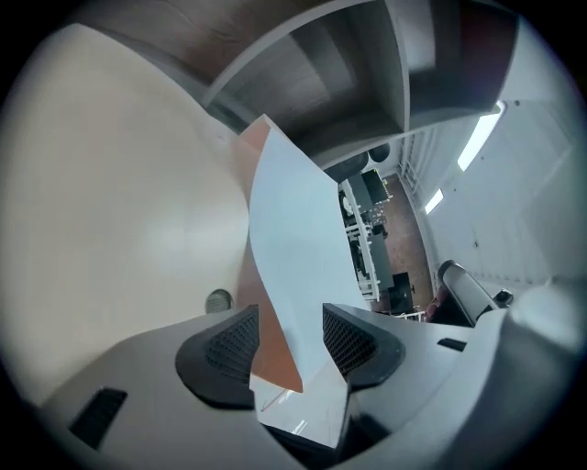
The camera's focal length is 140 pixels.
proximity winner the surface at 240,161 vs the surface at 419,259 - The surface at 240,161
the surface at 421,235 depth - 331.5 centimetres
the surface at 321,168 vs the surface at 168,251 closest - The surface at 168,251
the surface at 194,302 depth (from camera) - 8.7 centimetres
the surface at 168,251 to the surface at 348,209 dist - 295.8 centimetres
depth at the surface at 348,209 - 269.1 centimetres
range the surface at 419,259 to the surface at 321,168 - 492.3 centimetres
